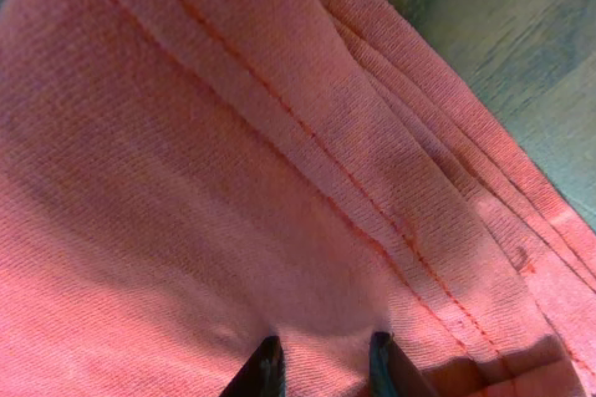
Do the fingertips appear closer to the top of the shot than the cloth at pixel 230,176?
no
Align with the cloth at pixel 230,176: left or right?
left
